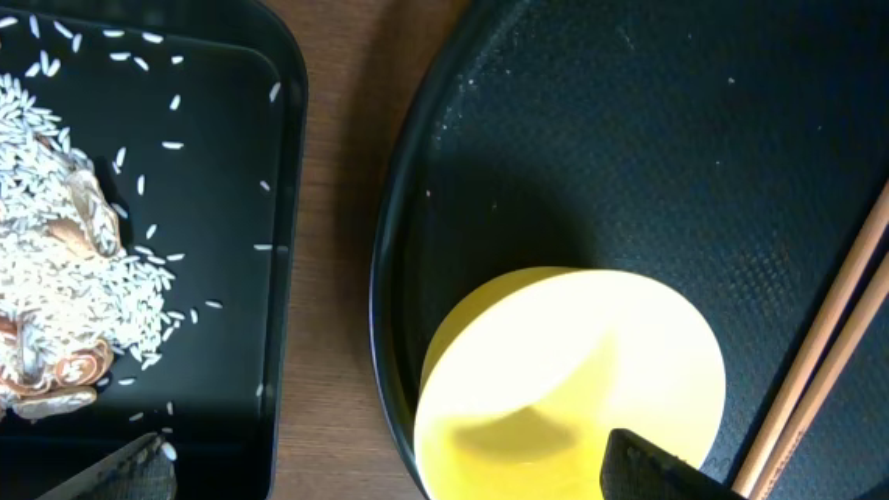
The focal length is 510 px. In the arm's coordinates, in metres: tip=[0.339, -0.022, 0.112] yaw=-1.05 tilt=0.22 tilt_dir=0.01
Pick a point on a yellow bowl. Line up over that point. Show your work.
Yellow bowl: at (572, 355)
Where the gripper would land: (358, 285)
Gap right in the image ≈ 0.094 m
Gap up in the image ≈ -0.031 m
Image right, in the arm's axes = (cos(yaw), sin(yaw)) = (cos(-1.05), sin(-1.05)) = (0.498, -0.867)
Image up, in the arm's axes = (-sin(yaw), cos(yaw)) = (0.867, 0.498)
Move = gap right · image right + gap up · image up = 0.094 · (0.498, -0.867) + (-0.031) · (0.867, 0.498) = (0.020, -0.097) m
Target = tip + move = (0.339, -0.022) + (0.020, -0.097) = (0.359, -0.119) m
Distance to move = √(0.020² + (-0.097)²) = 0.099 m
Lined up before moving (within 0.02 m)? 0.099 ≥ 0.02, so no
